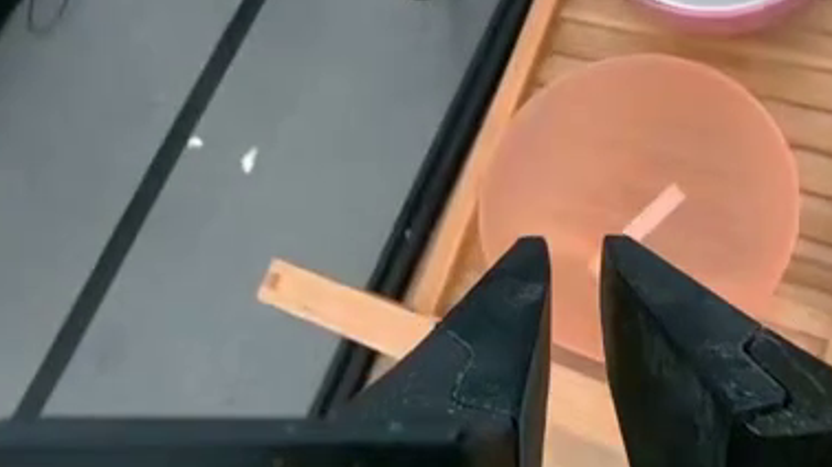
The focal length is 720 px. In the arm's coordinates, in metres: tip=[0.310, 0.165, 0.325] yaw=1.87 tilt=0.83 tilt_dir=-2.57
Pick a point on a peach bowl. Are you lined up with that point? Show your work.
Peach bowl: at (661, 183)
Going straight down, the gripper lands at: (713, 418)
Gap right in the image ≈ -0.016 m
Gap up in the image ≈ 0.137 m
Image right, in the arm's axes = (cos(yaw), sin(yaw)) = (cos(1.87), sin(1.87)) = (-0.295, 0.956)
Image up, in the arm's axes = (-sin(yaw), cos(yaw)) = (-0.956, -0.295)
Move = gap right × image right + gap up × image up = -0.016 × (-0.295, 0.956) + 0.137 × (-0.956, -0.295) = (-0.126, -0.056) m
Goal = tip + move = (0.310, 0.165) + (-0.126, -0.056) = (0.184, 0.109) m
Length of the move = √((-0.126)² + (-0.056)²) = 0.138 m
Lined up (within 0.02 m)? 0.138 ≥ 0.02, so no
